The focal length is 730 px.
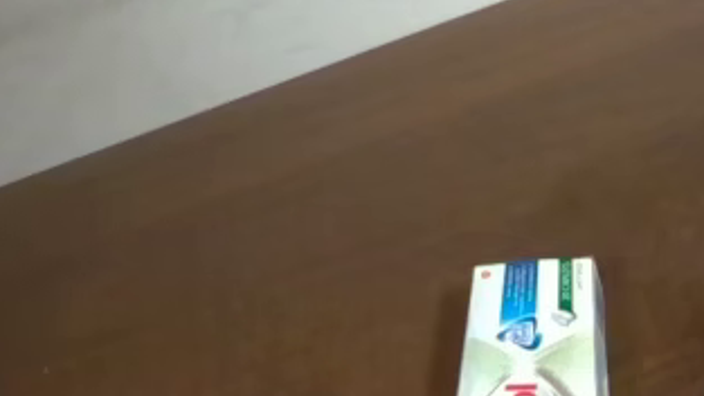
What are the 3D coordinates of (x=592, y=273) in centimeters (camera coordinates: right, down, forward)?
(9.8, 3.0, 30.2)

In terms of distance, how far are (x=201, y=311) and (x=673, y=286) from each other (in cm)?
24.3

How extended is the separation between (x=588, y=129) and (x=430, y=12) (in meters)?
0.231

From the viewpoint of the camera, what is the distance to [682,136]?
38.6cm

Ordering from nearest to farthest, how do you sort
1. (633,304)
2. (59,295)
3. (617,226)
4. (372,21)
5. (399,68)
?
(633,304)
(617,226)
(59,295)
(399,68)
(372,21)

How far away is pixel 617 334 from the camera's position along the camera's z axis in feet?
0.995

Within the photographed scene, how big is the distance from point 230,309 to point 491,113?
0.674 ft

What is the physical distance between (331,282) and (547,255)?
0.370ft

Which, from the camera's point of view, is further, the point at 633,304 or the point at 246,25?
the point at 246,25

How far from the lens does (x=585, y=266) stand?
305 mm

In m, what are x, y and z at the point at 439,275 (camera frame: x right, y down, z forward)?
(0.044, 0.038, 0.368)

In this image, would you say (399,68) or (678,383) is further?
(399,68)

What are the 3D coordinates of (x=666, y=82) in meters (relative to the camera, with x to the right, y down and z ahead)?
(0.189, -0.070, 0.431)

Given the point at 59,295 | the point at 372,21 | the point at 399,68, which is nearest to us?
the point at 59,295

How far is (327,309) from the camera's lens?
37.8cm

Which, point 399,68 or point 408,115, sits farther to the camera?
point 399,68

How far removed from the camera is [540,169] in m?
0.406

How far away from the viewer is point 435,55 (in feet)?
1.859

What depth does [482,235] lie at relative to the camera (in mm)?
380

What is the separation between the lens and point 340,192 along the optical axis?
1.506 ft

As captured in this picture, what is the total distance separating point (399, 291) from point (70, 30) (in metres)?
0.385

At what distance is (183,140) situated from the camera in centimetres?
60.5

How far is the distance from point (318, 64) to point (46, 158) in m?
0.257
